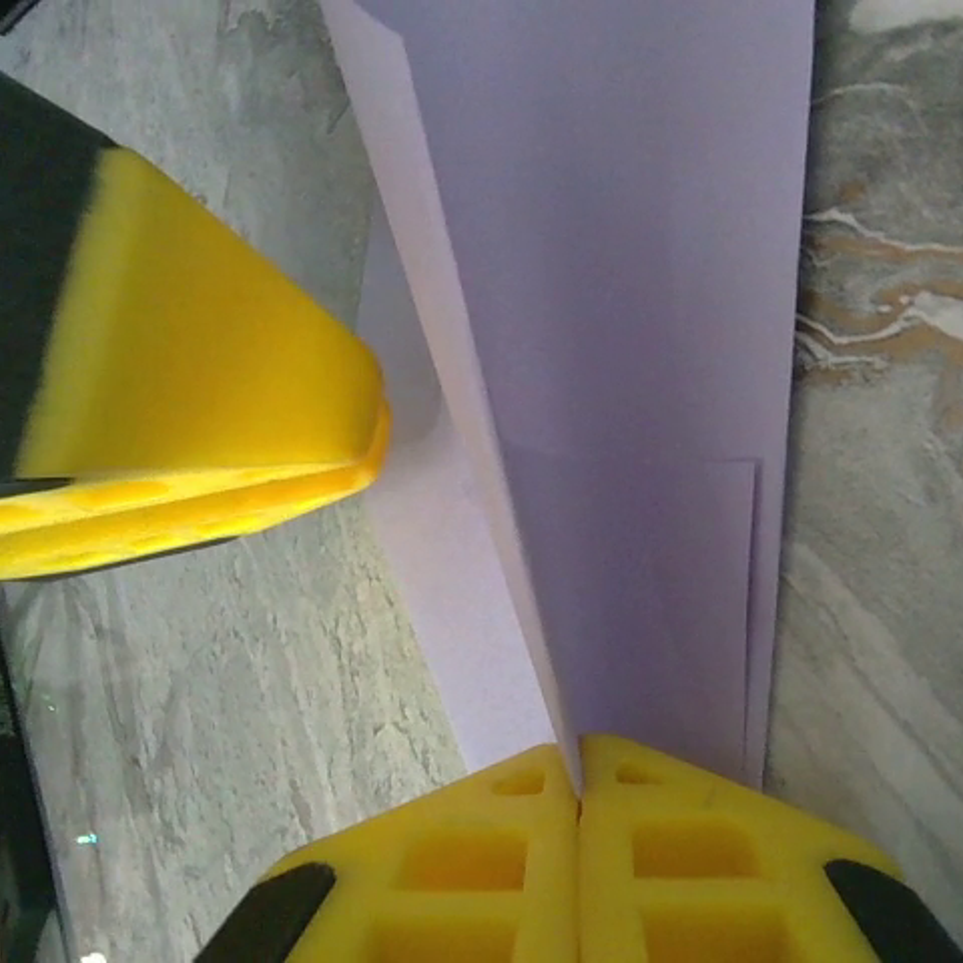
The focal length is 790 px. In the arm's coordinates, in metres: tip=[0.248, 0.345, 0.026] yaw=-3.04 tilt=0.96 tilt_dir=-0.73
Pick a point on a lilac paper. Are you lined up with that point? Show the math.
Lilac paper: at (606, 179)
Spot straight below the gripper: (627, 770)
Error right in the picture ~ 0.008 m, ignoring height (the point only appears left of the landing spot because of the viewpoint)
Error up in the picture ~ 0.077 m
Picture right, in the arm's axes = (cos(yaw), sin(yaw)) = (cos(-3.04), sin(-3.04)) = (-0.995, -0.101)
Picture up, in the arm's axes = (-sin(yaw), cos(yaw)) = (0.101, -0.995)
Move = error right * picture right + error up * picture up = 0.008 * (-0.995, -0.101) + 0.077 * (0.101, -0.995) = (0.000, -0.077) m
New position = tip + move = (0.248, 0.345) + (0.000, -0.077) = (0.248, 0.268) m
Distance to move = sqrt(0.000**2 + (-0.077)**2) = 0.077 m
Lined up (within 0.02 m)? 0.077 >= 0.02, so no
